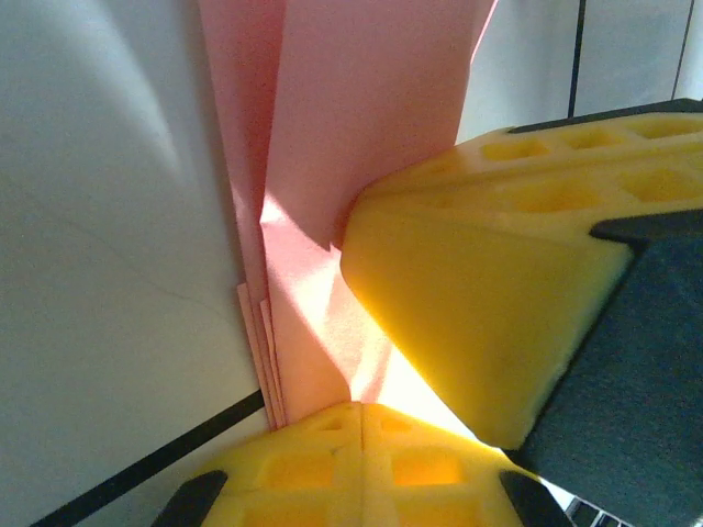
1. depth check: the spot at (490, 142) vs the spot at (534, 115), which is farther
the spot at (534, 115)
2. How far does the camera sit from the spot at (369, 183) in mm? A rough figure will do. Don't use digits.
seventy-six millimetres
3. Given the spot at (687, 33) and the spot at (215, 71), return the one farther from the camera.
the spot at (687, 33)
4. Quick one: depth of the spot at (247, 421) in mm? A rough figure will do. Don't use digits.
seventy-five millimetres
